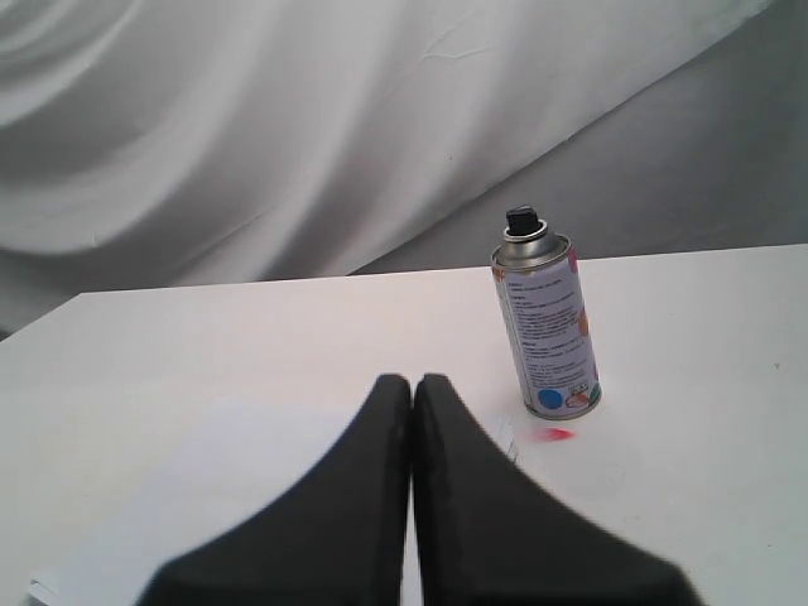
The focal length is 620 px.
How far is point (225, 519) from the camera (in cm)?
47.6
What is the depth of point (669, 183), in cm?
90.1
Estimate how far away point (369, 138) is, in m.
1.010
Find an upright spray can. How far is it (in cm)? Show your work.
Location: (546, 331)
Edges: (521, 207), (568, 420)
Size in pixels = √((568 − 521)² + (420 − 207)²) = 218 px
True size ≈ 16.7 cm
Depth = focal length × true size ÷ size in pixels = 620 × 16.7 ÷ 218 = 47.5 cm
